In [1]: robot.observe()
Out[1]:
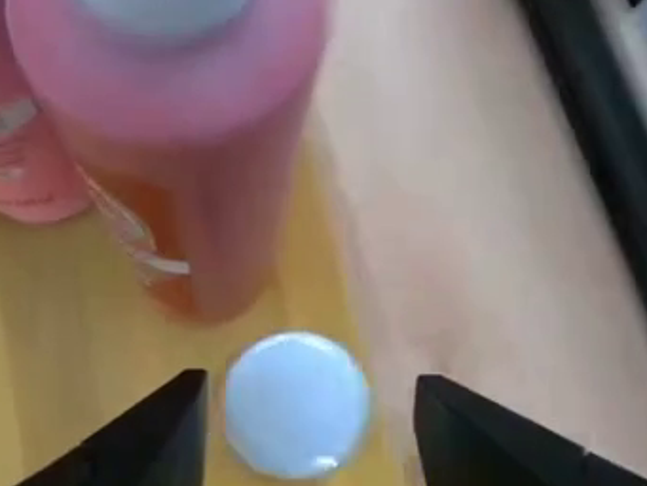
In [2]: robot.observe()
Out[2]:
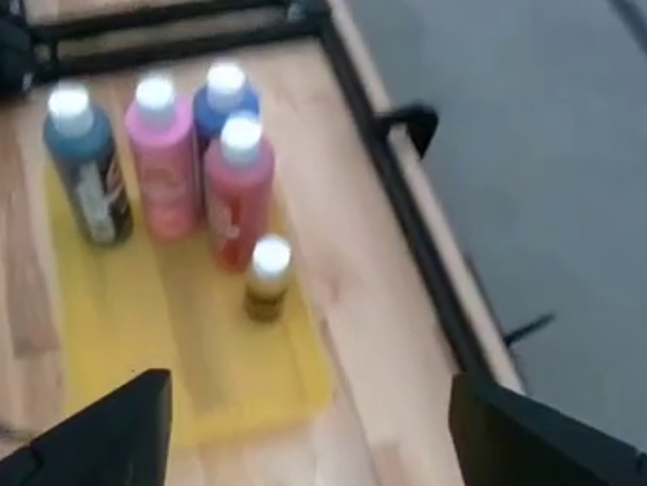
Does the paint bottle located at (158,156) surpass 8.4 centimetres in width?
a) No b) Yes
a
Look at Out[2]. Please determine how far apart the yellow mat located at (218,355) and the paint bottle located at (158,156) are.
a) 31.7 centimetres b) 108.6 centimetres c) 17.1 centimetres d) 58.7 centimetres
c
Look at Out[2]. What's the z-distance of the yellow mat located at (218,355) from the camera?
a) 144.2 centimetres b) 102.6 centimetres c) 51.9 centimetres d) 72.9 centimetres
c
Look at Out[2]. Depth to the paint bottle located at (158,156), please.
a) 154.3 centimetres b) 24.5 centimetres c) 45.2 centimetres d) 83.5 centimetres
c
